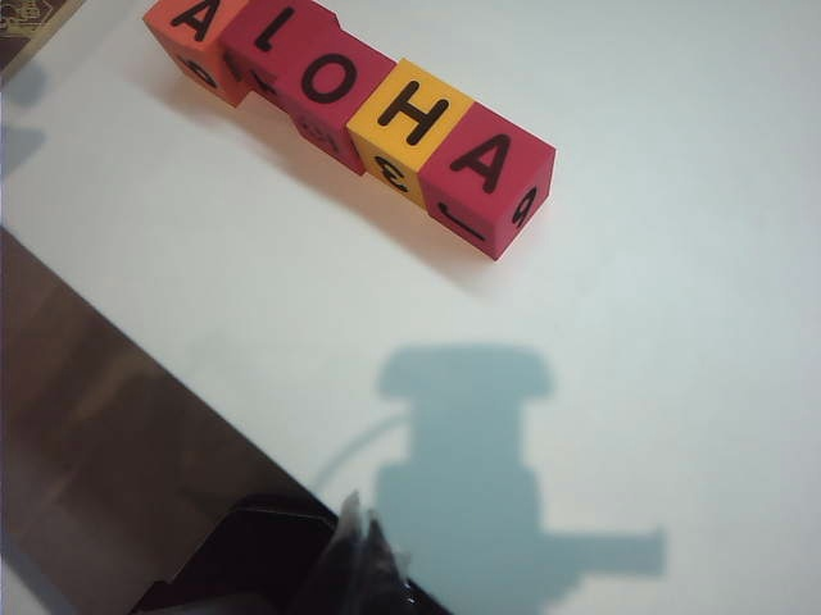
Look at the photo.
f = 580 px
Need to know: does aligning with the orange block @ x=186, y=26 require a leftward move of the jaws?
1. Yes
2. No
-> 1.
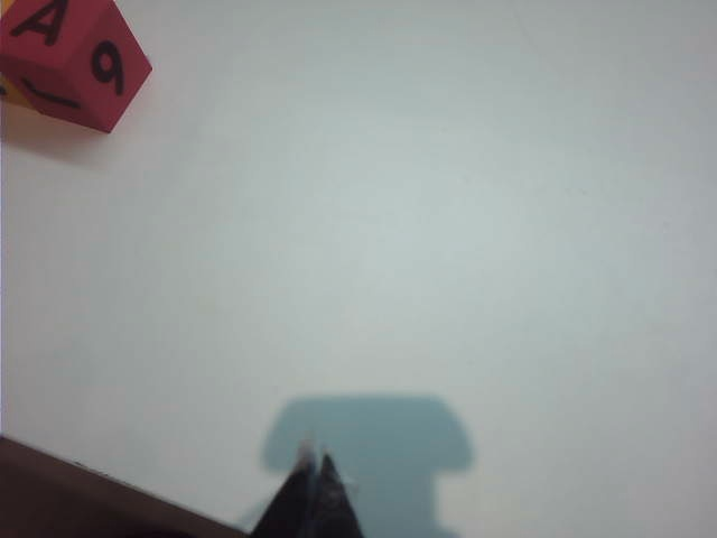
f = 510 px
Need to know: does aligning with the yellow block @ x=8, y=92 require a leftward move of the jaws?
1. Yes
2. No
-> 1.
